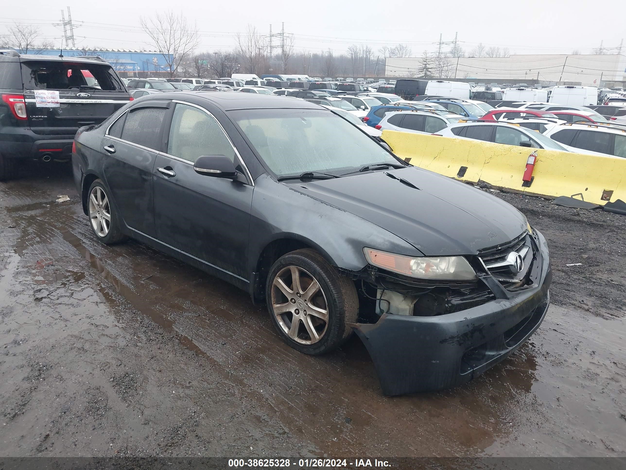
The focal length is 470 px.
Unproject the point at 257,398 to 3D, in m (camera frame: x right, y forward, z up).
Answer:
(-0.34, 2.90, -1.01)

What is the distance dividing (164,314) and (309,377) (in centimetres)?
148

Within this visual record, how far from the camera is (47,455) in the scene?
2.44 m

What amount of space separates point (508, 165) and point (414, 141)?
2.25 m

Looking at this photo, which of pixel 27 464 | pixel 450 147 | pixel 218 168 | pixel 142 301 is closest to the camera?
pixel 27 464

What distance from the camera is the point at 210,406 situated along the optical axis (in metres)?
2.81

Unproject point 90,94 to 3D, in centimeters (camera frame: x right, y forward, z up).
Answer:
(-366, 768, 231)

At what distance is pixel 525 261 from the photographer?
10.5 feet

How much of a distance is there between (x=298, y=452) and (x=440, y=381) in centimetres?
90

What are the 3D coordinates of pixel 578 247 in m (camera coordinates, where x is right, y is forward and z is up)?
(3.29, 5.80, -0.16)

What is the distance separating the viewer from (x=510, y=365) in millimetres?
3326

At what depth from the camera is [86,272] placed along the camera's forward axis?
15.4ft

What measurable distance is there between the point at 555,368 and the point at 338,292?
1682 mm

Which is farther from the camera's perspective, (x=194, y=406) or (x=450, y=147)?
(x=450, y=147)

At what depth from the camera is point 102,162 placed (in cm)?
497

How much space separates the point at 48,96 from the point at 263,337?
5.94 meters

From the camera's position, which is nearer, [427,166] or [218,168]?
[218,168]

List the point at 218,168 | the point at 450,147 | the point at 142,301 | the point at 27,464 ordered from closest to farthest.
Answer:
the point at 27,464, the point at 218,168, the point at 142,301, the point at 450,147

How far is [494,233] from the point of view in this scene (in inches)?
120

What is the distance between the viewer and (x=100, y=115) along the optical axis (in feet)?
25.7

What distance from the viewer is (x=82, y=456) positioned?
2.43 m

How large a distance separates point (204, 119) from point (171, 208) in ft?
2.70

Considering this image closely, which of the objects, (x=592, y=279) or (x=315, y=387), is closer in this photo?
(x=315, y=387)
